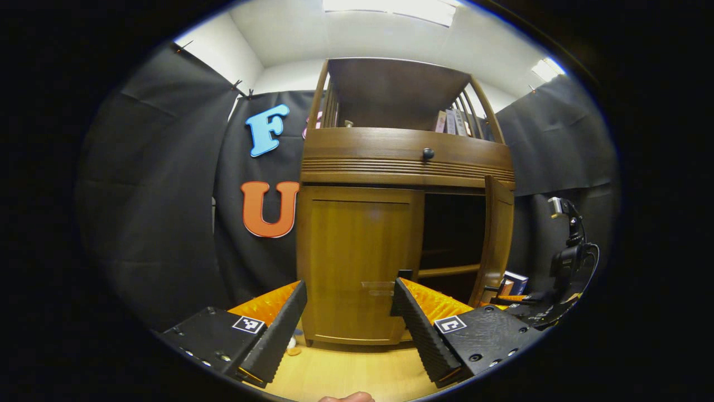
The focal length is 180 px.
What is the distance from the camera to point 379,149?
0.350 meters

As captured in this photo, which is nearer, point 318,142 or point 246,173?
point 318,142

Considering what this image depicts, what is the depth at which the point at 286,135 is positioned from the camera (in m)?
0.758

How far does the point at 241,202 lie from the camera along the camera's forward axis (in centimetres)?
69.9

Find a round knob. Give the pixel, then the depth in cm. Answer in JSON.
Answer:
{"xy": [428, 152], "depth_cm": 32.9}

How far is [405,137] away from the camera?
35.3cm

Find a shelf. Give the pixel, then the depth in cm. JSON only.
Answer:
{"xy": [449, 272], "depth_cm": 32.8}

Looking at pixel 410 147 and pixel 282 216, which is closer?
pixel 410 147

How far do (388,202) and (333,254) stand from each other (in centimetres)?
16.0

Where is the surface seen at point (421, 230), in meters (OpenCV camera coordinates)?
(0.134, 0.064, 0.342)

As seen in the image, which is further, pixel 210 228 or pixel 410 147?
pixel 210 228

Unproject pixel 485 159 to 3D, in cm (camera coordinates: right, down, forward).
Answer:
(31.4, -12.0, 33.9)

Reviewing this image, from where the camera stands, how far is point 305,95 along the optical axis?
2.677 feet

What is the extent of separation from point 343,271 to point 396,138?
337mm

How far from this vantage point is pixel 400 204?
0.344 m

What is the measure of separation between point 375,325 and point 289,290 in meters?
0.370

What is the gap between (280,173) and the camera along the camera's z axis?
2.445 feet

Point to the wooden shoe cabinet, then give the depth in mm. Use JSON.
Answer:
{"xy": [401, 162], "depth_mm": 343}

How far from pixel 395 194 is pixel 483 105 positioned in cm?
48.6

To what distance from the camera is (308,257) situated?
0.344 metres
